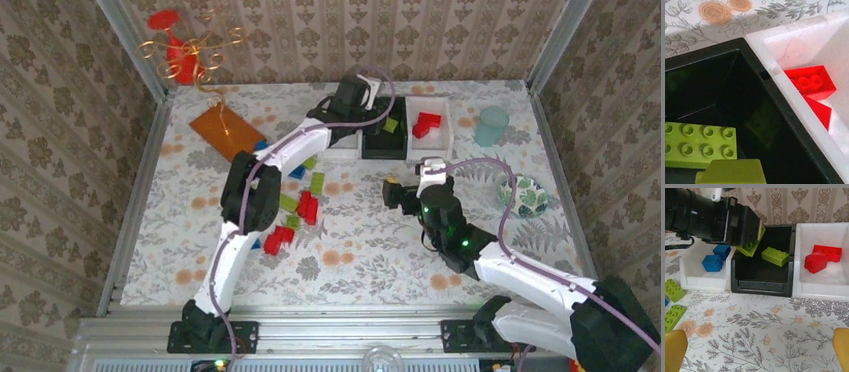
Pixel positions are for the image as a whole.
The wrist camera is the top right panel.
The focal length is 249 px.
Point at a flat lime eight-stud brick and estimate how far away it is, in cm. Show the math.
Location: (696, 145)
Opposite edges: (695, 168), (697, 124)
Span in the image = sqrt((697 - 695)**2 + (168 - 124)**2) = 44 px
Actual span ~ 3.4 cm
Distance from the camera = focal length * actual span / span in the image = 249 * 3.4 / 44 = 19.2 cm
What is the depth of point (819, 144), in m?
0.15
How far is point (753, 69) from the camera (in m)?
0.17
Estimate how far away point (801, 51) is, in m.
0.23
